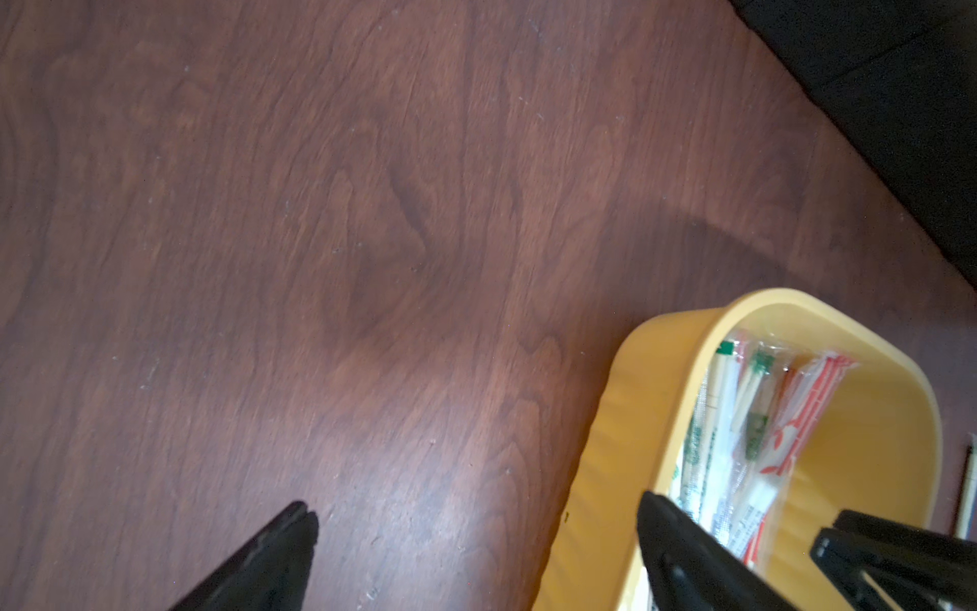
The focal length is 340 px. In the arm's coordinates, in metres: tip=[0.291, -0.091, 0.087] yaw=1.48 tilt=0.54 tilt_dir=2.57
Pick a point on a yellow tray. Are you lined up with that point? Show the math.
Yellow tray: pixel (870, 459)
Going straight down, the gripper lands at: (442, 420)
Offset right in the picture ≈ 0.228 m
Offset up in the picture ≈ -0.026 m
Picture right, in the arm's axes = (cos(yaw), sin(yaw)) = (cos(1.48), sin(1.48)) = (0.091, 0.996)
Picture up, in the arm's axes = (-sin(yaw), cos(yaw)) = (-0.996, 0.091)
Move = offset right × picture right + offset up × picture up = 0.228 × (0.091, 0.996) + (-0.026) × (-0.996, 0.091) = (0.047, 0.225) m
Goal = tip + move = (0.291, -0.091) + (0.047, 0.225) = (0.338, 0.134) m
Length of the move = √(0.047² + 0.225²) = 0.230 m
Lined up (within 0.02 m)? 0.230 ≥ 0.02, so no
